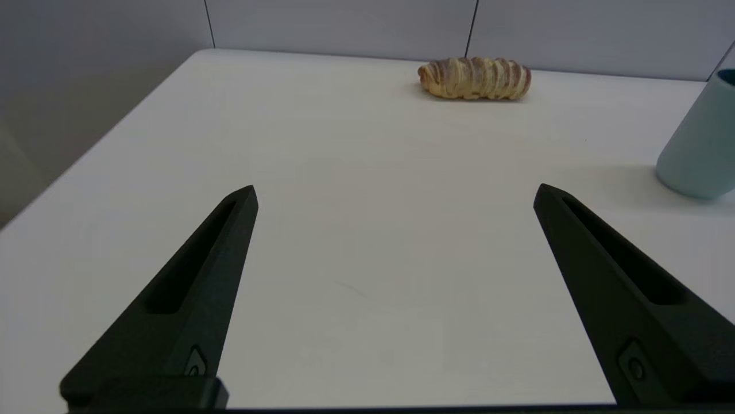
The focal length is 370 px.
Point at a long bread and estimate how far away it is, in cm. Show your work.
Position in the image: (475, 78)
Endpoints: (420, 78), (531, 78)
Size in the image = 531 − 420 = 111 px
Real size ≈ 14.8 cm
Depth = focal length × real size ÷ size in the image = 370 × 14.8 ÷ 111 = 49.3 cm
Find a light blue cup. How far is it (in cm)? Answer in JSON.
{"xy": [698, 146], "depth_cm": 33.7}
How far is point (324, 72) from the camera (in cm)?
54.5
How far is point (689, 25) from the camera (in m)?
0.560
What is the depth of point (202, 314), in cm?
7.6
